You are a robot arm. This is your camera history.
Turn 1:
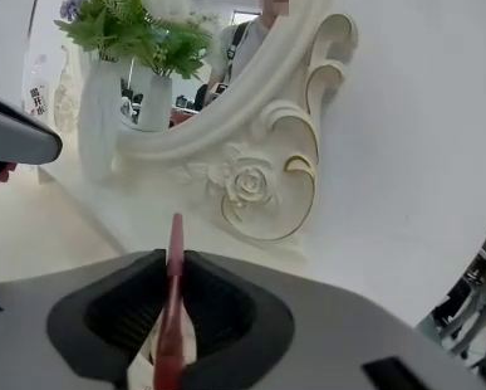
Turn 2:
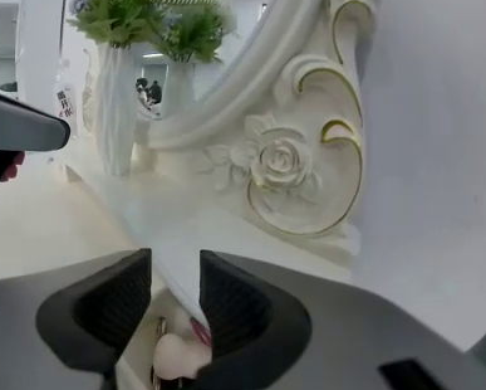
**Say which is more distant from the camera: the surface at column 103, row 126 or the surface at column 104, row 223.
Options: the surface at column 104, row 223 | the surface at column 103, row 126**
the surface at column 104, row 223

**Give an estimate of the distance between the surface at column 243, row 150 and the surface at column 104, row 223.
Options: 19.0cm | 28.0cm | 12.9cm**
28.0cm

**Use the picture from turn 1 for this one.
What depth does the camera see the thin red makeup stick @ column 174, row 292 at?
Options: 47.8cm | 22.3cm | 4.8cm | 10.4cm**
10.4cm

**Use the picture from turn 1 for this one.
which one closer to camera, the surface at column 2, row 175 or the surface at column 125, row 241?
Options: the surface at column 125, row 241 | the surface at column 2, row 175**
the surface at column 2, row 175

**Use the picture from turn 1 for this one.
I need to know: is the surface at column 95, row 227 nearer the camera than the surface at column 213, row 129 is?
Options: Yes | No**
No

